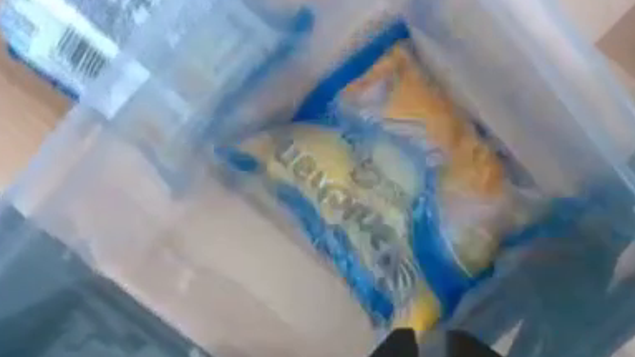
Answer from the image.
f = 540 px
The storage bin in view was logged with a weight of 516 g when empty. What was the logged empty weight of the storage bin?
The storage bin's logged empty weight was 516 g.
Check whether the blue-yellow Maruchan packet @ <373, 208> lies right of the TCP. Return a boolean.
false
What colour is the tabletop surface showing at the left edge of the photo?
The surface at the left edge is light tan.
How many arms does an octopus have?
Eight arms
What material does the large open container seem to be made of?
Translucent plastic
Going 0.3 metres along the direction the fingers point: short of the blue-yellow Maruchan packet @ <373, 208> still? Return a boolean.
false
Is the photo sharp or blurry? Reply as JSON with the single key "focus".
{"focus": "blurry"}
